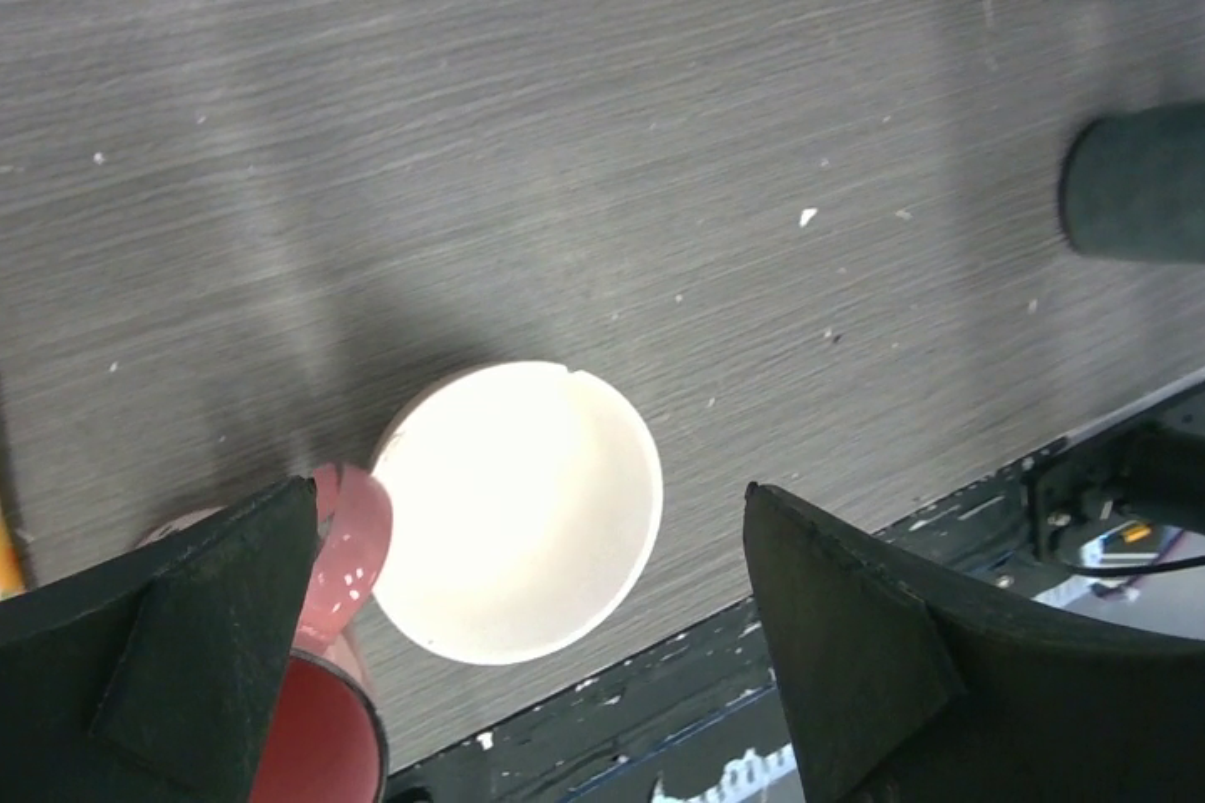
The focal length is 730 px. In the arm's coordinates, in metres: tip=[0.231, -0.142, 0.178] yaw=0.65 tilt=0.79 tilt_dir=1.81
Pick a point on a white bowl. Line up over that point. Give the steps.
White bowl: pixel (517, 472)
Going straight down, the gripper lands at: (419, 414)
Gap right in the image ≈ 0.055 m
Gap up in the image ≈ -0.039 m
Image right, in the arm's axes = (cos(yaw), sin(yaw)) = (cos(0.65), sin(0.65)) = (0.796, 0.605)
Image up, in the arm's axes = (-sin(yaw), cos(yaw)) = (-0.605, 0.796)
Move = gap right × image right + gap up × image up = 0.055 × (0.796, 0.605) + (-0.039) × (-0.605, 0.796) = (0.067, 0.002) m
New position = tip + move = (0.231, -0.142) + (0.067, 0.002) = (0.298, -0.140) m
Distance to move = √(0.067² + 0.002²) = 0.067 m
Lined up already (within 0.02 m)? 0.067 ≥ 0.02, so no
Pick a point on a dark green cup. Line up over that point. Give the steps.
Dark green cup: pixel (1153, 193)
Going straight down, the gripper lands at: (419, 414)
Gap right in the image ≈ 0.392 m
Gap up in the image ≈ 0.091 m
Image right, in the arm's axes = (cos(yaw), sin(yaw)) = (cos(0.65), sin(0.65)) = (0.796, 0.605)
Image up, in the arm's axes = (-sin(yaw), cos(yaw)) = (-0.605, 0.796)
Move = gap right × image right + gap up × image up = 0.392 × (0.796, 0.605) + 0.091 × (-0.605, 0.796) = (0.257, 0.310) m
New position = tip + move = (0.231, -0.142) + (0.257, 0.310) = (0.488, 0.168) m
Distance to move = √(0.257² + 0.310²) = 0.403 m
Lined up already (within 0.02 m)? 0.403 ≥ 0.02, so no
